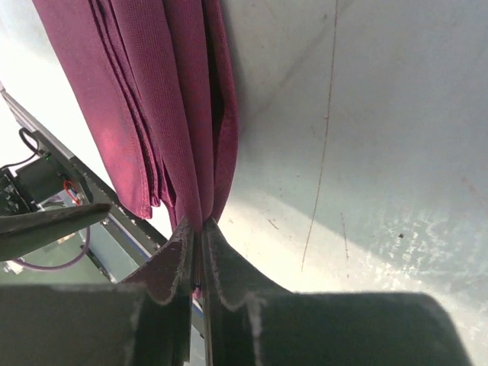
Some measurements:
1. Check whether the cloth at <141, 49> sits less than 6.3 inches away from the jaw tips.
Yes
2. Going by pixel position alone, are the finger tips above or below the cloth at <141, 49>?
Below
